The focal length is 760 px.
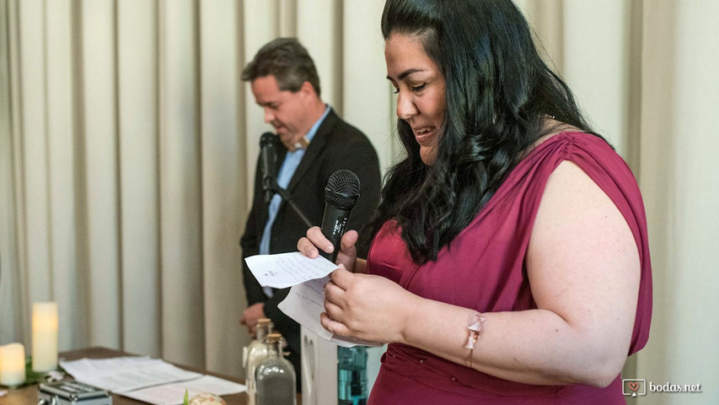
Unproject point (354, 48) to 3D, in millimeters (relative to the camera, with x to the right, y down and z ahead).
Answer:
(-19, -576, 2836)

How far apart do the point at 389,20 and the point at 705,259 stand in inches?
43.9

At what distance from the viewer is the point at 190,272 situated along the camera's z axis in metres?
3.64

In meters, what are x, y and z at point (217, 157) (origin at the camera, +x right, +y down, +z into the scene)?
(-0.65, -0.21, 3.45)

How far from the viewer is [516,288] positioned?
1.17 m

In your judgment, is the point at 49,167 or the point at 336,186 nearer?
the point at 336,186

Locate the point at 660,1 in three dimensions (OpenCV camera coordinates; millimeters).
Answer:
(796, -532, 2006)

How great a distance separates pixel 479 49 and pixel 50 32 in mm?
3460

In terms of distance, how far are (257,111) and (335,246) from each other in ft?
6.61

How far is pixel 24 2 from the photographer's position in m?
4.23

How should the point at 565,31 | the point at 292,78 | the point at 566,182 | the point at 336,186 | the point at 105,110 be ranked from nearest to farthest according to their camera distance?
the point at 566,182
the point at 336,186
the point at 565,31
the point at 292,78
the point at 105,110

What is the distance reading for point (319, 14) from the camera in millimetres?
3010

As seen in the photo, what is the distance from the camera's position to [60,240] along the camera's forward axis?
4160 millimetres

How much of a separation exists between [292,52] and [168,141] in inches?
40.1

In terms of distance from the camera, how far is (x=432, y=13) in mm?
1275

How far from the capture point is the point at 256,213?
9.82 ft

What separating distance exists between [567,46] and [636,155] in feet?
1.21

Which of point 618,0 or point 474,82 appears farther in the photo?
point 618,0

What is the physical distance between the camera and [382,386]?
1378 mm

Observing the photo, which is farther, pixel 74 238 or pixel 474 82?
pixel 74 238

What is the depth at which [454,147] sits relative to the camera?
4.17 feet

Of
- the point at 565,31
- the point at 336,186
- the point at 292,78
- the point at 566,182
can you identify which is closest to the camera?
the point at 566,182

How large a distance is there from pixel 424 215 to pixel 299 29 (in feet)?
6.37
